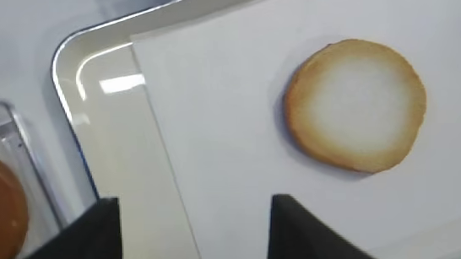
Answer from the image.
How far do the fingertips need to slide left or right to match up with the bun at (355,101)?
Right 11.6 cm.
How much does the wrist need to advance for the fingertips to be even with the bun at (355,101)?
18.1 cm.
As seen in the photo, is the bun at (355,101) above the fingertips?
Yes.
